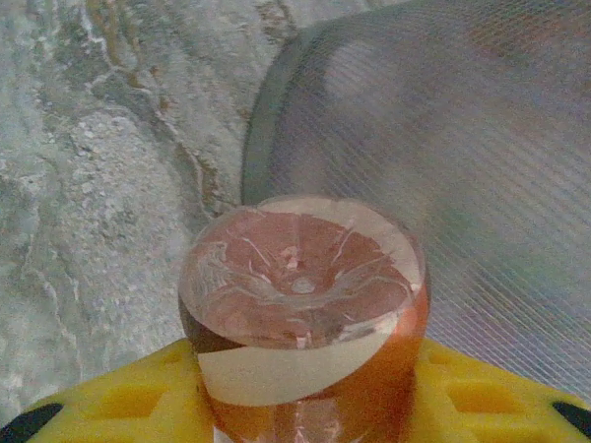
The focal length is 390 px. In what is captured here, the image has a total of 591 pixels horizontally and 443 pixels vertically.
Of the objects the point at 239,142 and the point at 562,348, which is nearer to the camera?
the point at 562,348

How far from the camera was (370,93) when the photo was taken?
179 mm

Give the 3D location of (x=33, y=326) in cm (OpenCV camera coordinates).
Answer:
(-8.9, 3.6, 13.1)

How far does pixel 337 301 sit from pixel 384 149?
114 mm

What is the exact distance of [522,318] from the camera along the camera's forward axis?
0.145 metres

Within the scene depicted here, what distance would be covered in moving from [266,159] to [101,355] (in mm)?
114

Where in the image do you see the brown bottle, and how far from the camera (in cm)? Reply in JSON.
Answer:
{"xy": [302, 288], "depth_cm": 8.0}

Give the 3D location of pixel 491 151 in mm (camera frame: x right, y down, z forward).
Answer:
(74, -27, 145)

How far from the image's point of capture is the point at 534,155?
0.444 ft

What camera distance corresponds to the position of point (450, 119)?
15.6 centimetres

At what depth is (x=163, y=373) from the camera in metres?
0.073

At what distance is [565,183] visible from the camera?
129mm

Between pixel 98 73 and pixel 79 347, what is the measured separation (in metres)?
0.101

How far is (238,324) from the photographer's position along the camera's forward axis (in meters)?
0.069

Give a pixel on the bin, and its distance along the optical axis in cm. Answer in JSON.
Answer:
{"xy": [470, 130], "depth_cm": 15.0}

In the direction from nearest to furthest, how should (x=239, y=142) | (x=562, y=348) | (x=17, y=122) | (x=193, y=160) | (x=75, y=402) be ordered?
(x=75, y=402) → (x=17, y=122) → (x=562, y=348) → (x=193, y=160) → (x=239, y=142)

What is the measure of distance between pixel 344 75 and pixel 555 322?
13.8 cm

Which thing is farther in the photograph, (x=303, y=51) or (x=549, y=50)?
(x=303, y=51)

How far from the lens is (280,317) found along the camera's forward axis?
0.069 m
